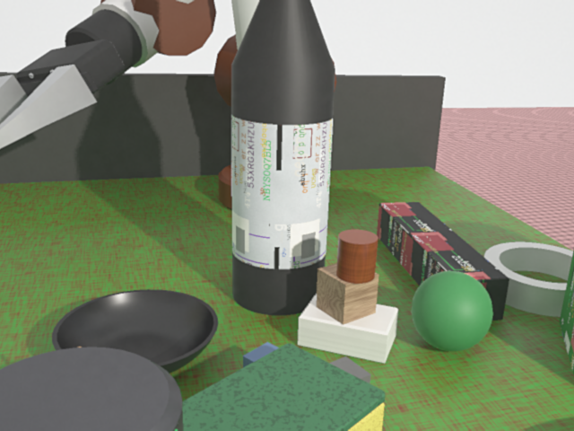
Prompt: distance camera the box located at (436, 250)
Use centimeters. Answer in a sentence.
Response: The depth of the box located at (436, 250) is 52 centimeters.

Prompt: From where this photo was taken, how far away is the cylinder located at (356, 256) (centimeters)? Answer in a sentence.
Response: The estimated depth of the cylinder located at (356, 256) from the camera is 41 centimeters.

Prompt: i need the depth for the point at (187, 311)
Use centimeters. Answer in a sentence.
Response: The distance between the lens and the point at (187, 311) is 45 centimeters.

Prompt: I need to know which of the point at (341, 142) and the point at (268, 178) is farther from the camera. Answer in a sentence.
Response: Comparing how far the point at (341, 142) and the point at (268, 178) are from the camera, the farther is the point at (341, 142).

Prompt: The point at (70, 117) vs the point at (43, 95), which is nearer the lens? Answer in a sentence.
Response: Of the two, the point at (70, 117) and the point at (43, 95), the one nearest the camera is the point at (43, 95).

